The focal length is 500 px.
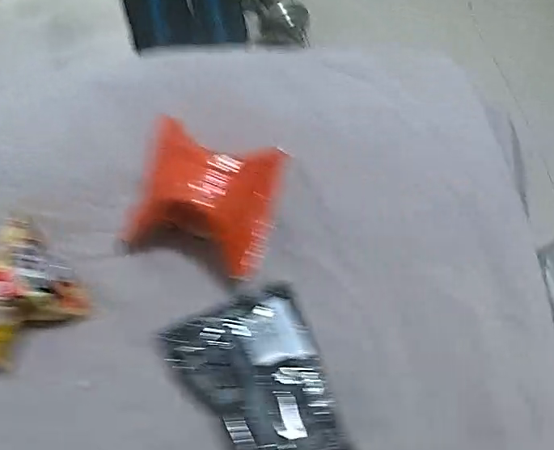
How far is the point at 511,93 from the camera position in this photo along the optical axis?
1361 millimetres

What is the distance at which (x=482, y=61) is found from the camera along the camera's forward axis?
1398 mm

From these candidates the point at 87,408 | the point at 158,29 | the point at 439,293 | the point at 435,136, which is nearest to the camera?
the point at 87,408

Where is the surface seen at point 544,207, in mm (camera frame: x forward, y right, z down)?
(1208, 714, -89)

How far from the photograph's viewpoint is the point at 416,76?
0.380 m

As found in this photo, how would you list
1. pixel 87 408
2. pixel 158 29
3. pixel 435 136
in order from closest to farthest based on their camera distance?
1. pixel 87 408
2. pixel 435 136
3. pixel 158 29

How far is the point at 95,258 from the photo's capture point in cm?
29.9

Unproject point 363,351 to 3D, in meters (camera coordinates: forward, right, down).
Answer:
(0.291, 0.053, 0.074)

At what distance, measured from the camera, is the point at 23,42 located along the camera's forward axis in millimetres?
763

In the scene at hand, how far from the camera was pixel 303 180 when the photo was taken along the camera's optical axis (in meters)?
0.329

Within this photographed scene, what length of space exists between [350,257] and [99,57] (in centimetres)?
61.3

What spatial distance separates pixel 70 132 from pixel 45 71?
19.83 inches

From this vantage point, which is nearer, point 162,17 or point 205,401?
point 205,401

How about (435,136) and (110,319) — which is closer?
(110,319)

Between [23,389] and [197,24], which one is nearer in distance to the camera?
[23,389]

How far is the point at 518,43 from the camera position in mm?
1470

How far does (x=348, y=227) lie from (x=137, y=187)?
13.8 cm

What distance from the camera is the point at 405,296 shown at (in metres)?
0.306

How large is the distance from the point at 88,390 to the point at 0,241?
10.8 centimetres

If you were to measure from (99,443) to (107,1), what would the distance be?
0.796 meters

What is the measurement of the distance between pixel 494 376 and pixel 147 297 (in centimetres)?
22.7

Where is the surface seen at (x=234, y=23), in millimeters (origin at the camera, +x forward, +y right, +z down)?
(1216, -91, -527)

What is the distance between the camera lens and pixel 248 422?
26.7 cm
